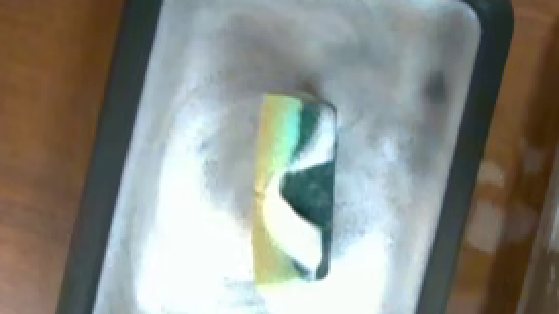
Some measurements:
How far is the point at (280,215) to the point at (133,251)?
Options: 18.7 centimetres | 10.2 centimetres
10.2 centimetres
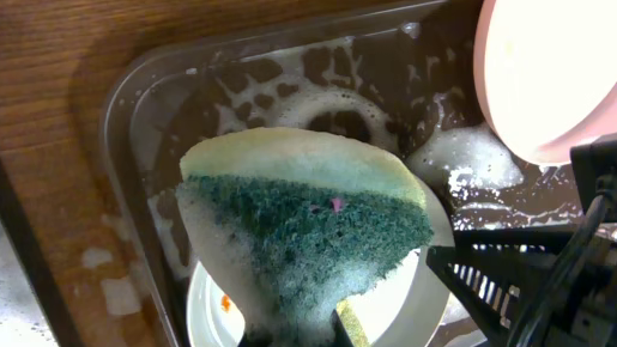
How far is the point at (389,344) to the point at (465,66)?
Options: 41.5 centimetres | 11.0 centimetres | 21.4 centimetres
21.4 centimetres
